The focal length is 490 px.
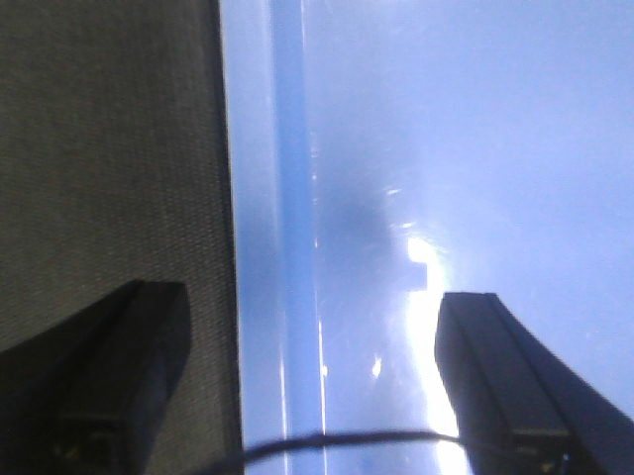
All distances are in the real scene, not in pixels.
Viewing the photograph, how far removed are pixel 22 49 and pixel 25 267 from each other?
0.092 meters

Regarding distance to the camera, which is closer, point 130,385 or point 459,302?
point 130,385

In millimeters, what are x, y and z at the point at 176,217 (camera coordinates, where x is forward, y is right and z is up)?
(208, -55, -1)

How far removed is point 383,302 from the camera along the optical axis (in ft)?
0.673

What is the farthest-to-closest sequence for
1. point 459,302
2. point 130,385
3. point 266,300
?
point 266,300, point 459,302, point 130,385

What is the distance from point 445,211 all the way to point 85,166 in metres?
0.152

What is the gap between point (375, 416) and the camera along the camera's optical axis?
0.675 feet

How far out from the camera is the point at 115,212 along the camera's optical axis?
0.683 feet

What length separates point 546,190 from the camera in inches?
7.92

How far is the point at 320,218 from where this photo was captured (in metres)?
0.205

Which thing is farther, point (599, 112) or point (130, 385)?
point (599, 112)

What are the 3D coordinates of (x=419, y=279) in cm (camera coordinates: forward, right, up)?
(20.4, 4.7, -2.7)

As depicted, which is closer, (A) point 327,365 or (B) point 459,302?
(B) point 459,302

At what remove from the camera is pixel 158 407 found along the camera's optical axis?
0.301 ft

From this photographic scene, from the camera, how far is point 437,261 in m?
0.203

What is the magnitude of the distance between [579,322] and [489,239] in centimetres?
4.8

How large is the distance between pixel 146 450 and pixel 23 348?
27 millimetres

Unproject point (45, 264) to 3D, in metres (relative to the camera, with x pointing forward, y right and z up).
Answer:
(0.212, -0.112, -0.021)

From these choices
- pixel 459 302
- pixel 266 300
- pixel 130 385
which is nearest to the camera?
pixel 130 385

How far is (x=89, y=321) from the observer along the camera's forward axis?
9.0cm

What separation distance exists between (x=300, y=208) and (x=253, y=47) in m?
0.066

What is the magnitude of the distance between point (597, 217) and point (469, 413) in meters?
0.146

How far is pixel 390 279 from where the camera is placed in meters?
0.205
